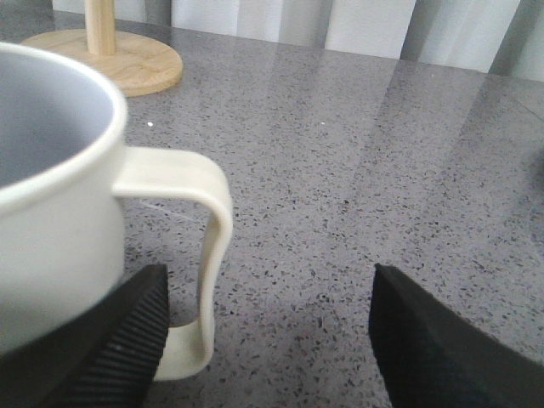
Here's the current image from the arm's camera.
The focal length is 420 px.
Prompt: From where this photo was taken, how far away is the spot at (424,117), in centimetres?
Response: 37.9 centimetres

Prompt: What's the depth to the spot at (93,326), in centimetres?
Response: 8.2 centimetres

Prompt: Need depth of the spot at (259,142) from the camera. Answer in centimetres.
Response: 29.5 centimetres

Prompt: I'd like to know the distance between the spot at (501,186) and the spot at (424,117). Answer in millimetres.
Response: 108 millimetres

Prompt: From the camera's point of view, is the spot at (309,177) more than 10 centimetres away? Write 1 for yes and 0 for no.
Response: 1

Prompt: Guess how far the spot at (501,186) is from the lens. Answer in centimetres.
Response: 29.5 centimetres

